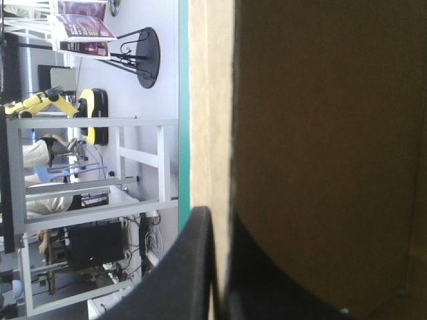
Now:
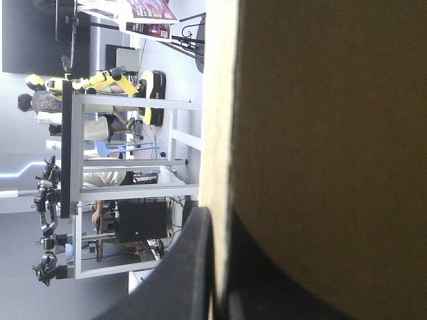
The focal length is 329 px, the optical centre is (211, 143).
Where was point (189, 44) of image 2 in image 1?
[129, 60]
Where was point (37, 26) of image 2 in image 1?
out of view
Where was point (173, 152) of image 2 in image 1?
[123, 170]
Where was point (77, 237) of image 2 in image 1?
[24, 271]
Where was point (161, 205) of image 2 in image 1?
[115, 226]
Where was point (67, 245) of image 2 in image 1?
[14, 281]
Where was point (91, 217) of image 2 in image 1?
[38, 248]
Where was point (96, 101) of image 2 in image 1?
[32, 125]
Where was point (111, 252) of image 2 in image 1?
[63, 282]
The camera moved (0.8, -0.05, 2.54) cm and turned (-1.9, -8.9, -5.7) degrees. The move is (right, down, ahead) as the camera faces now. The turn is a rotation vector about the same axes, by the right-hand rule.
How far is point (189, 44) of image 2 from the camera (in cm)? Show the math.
In image 1: (129, 60)
Lens distortion: small
Corrected for the turn = (129, 60) rotated by (1.9, 8.9, 5.7) degrees = (190, 45)
Disparity in x = 190 − 189 = 1 px, too small to triangulate
Depth by eye ≈ 270.7 cm
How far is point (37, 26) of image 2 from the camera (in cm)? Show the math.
In image 1: out of view, so can't triangulate
Depth by eye ≈ 358.0 cm
